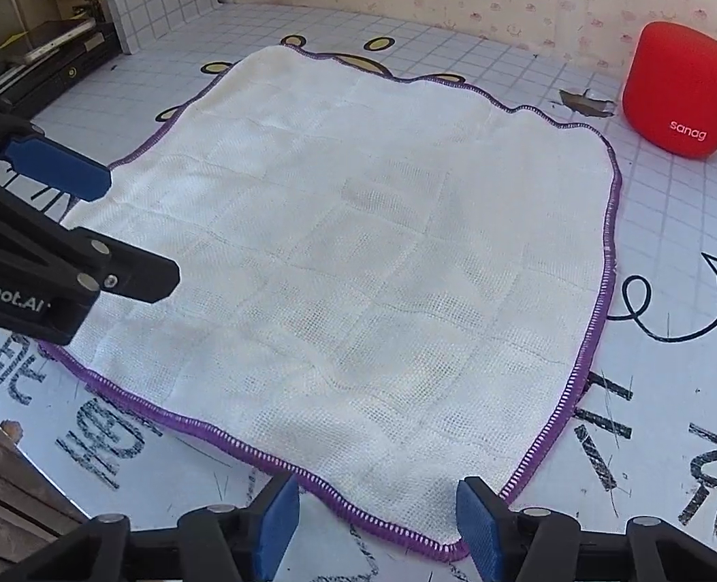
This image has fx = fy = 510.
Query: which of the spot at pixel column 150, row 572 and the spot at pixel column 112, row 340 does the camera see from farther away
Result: The spot at pixel column 112, row 340
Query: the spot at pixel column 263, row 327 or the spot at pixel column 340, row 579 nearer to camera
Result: The spot at pixel column 340, row 579
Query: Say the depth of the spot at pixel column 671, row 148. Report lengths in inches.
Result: 11.1 inches
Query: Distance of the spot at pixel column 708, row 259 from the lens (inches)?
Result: 8.9 inches
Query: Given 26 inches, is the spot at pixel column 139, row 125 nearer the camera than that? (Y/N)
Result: Y
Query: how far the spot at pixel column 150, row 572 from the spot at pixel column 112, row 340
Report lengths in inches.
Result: 6.1 inches
